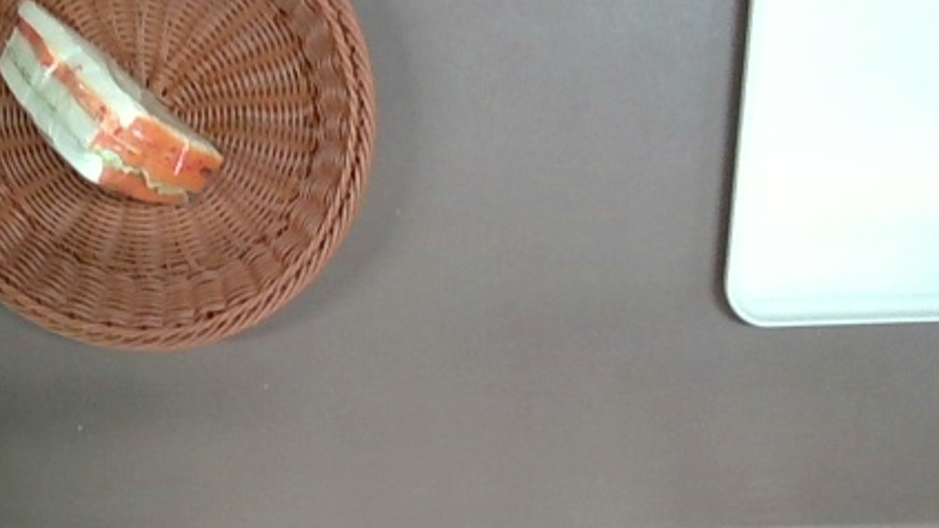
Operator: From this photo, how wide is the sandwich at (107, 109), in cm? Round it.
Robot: around 6 centimeters
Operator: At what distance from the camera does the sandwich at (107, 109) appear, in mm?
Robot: around 508 millimeters
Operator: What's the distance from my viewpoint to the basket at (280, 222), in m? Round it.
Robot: around 0.57 meters
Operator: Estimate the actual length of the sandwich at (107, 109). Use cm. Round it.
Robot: around 15 centimeters
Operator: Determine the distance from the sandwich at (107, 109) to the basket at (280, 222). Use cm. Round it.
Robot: around 13 centimeters
